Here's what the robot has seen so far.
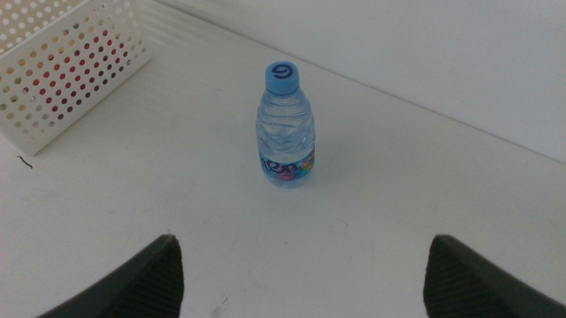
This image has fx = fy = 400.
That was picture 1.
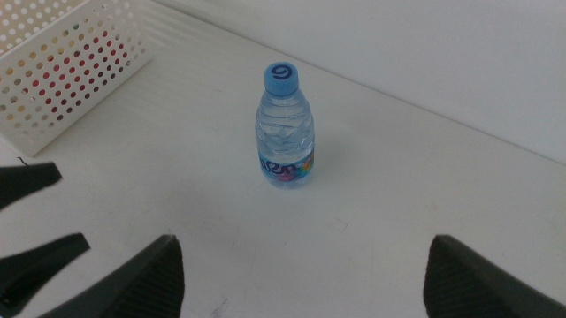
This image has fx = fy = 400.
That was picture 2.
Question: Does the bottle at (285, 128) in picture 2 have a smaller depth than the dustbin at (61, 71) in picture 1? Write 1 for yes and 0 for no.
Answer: 1

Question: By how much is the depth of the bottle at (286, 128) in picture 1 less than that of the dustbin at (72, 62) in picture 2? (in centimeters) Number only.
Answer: 9.9

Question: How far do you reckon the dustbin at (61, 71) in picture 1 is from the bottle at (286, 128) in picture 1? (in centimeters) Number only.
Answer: 29.7

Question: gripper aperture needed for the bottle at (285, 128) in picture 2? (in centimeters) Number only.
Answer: 6.0

